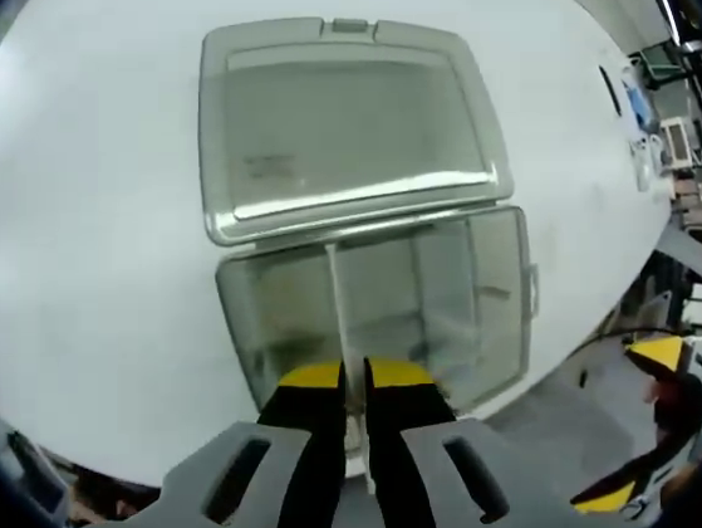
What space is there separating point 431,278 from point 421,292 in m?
0.011

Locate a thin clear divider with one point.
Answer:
[340,288]

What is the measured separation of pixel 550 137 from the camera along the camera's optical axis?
19.6 cm

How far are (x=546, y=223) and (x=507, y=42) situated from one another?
8.10 inches

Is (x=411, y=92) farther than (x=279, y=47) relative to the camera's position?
Yes

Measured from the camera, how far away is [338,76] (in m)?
0.122

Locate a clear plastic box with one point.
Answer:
[505,317]

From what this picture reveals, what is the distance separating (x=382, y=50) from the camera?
12.2 cm

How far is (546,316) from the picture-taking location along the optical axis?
0.689ft

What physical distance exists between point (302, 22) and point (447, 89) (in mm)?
98

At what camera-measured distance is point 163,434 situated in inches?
5.29

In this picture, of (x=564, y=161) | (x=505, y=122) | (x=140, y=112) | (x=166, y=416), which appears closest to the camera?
(x=140, y=112)

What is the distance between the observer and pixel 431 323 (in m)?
0.166

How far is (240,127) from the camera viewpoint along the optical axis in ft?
0.346

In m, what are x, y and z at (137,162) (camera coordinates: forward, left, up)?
(0.118, 0.134, 0.060)

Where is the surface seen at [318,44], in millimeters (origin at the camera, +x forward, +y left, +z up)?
(110, 18, 120)

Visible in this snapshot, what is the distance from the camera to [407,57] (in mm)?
127

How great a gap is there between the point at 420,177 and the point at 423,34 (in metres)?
0.098

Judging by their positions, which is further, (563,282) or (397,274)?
(563,282)
